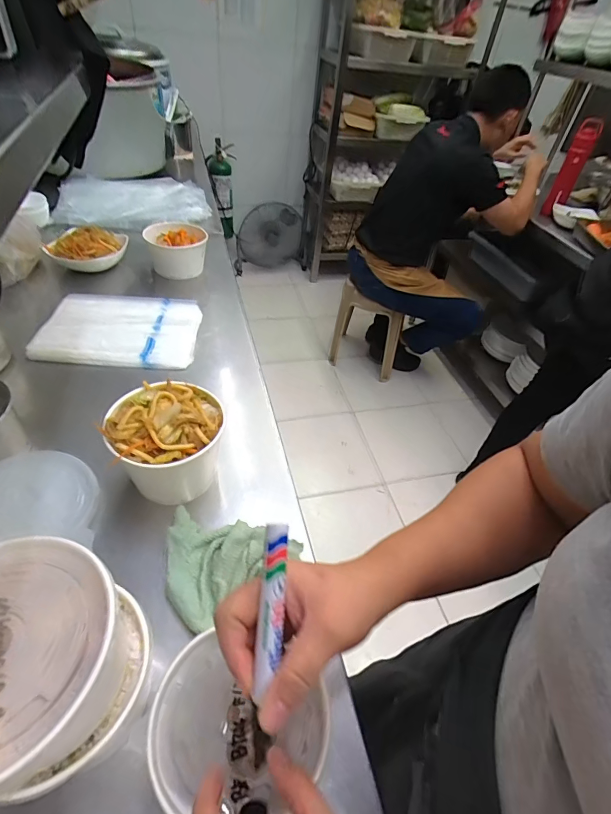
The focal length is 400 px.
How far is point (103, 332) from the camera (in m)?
0.733
